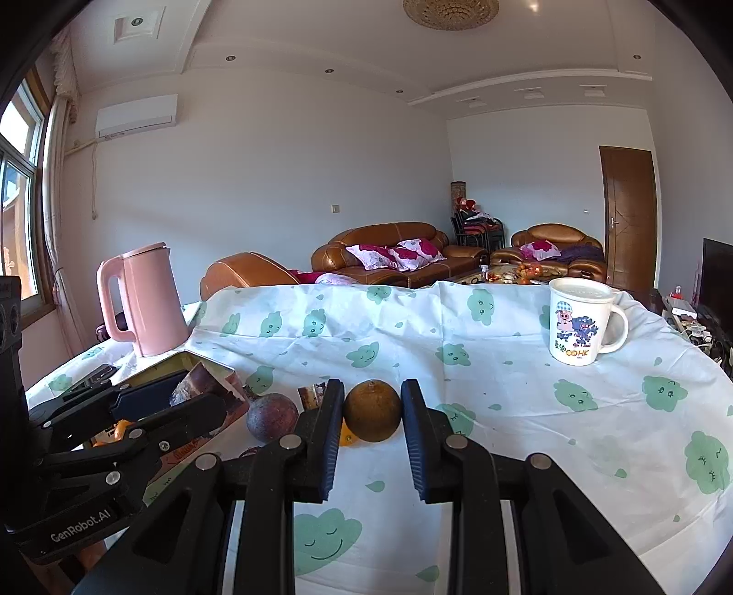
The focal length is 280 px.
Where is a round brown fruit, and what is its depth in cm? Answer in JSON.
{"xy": [371, 417], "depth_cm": 10.8}
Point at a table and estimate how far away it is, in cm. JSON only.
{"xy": [526, 411], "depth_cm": 23.3}
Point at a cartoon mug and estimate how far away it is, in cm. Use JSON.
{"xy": [578, 320], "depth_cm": 26.9}
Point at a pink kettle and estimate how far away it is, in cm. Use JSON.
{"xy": [146, 297], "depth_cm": 41.9}
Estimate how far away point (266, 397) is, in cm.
22.9
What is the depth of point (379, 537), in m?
0.139
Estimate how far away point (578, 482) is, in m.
0.140
